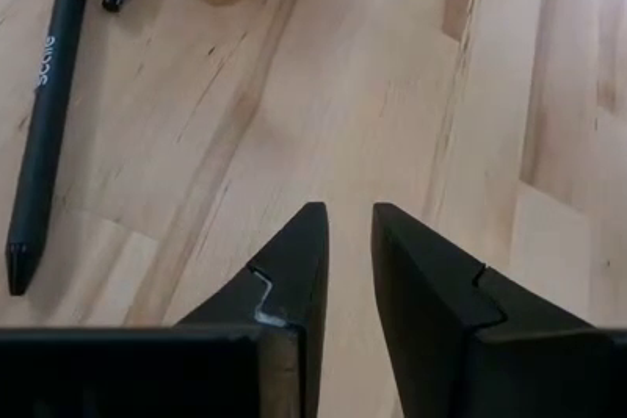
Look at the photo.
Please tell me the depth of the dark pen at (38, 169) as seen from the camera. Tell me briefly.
Approximately 0.152 m.

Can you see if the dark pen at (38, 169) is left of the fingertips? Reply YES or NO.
YES

